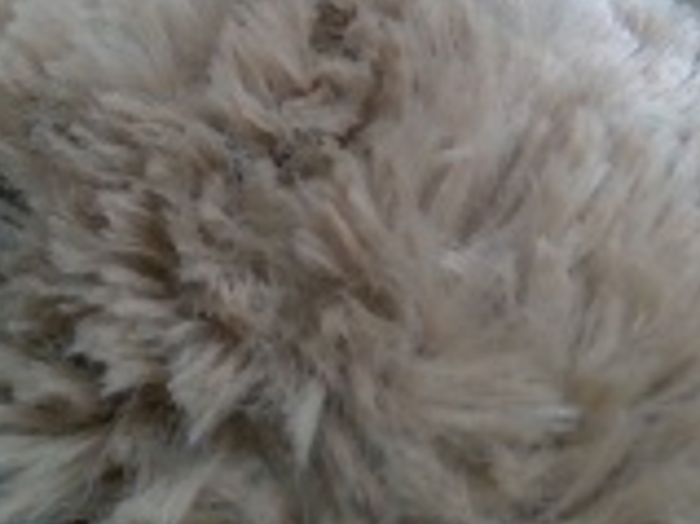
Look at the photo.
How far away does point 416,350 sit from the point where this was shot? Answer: That's 7.1 centimeters.
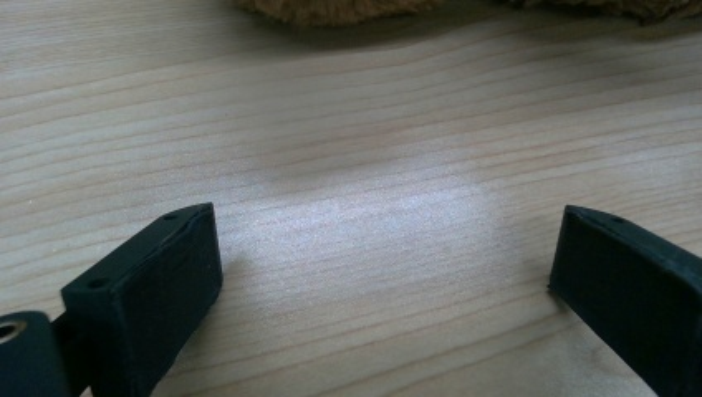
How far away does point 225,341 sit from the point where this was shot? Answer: That's 9.1 centimeters.
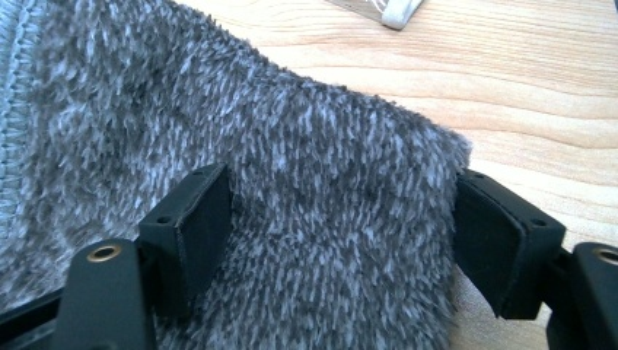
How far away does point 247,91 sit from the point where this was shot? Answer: That's 10.0 centimeters.
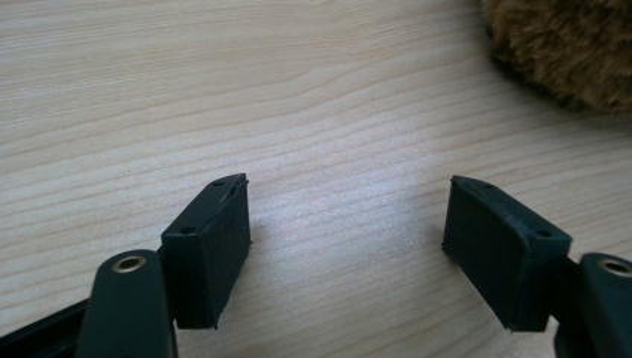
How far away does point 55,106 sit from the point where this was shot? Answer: That's 13.5 centimeters.
